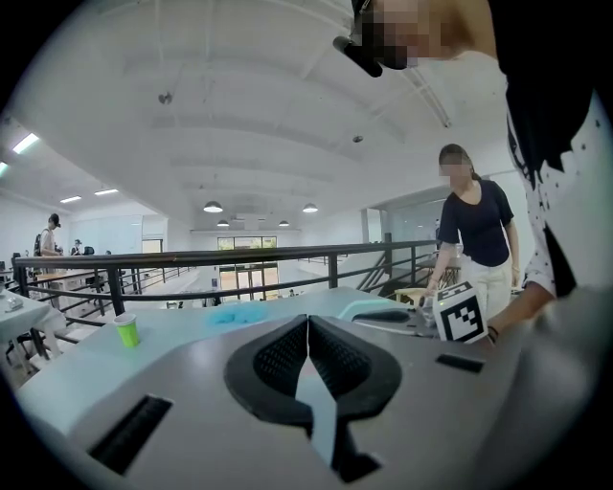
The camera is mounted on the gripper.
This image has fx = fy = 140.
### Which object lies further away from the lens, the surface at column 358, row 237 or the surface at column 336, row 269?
From the camera's viewpoint, the farther of the surface at column 358, row 237 and the surface at column 336, row 269 is the surface at column 358, row 237.

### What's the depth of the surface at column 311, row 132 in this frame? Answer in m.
The distance from the camera to the surface at column 311, row 132 comes out to 3.11 m.

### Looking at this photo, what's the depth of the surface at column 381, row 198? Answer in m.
The distance from the camera to the surface at column 381, row 198 comes out to 4.37 m.

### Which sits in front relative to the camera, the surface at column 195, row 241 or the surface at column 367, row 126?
For the surface at column 195, row 241 versus the surface at column 367, row 126, closer to the camera is the surface at column 367, row 126.

